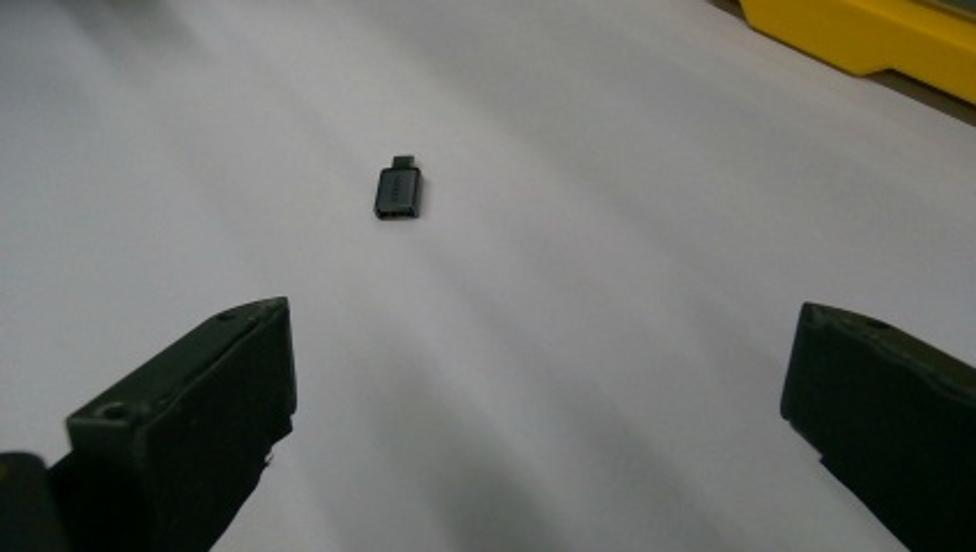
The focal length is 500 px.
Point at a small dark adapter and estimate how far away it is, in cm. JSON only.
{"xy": [397, 192], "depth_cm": 17.1}
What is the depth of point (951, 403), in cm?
6.2
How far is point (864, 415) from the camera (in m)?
0.073
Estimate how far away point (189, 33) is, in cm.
24.8
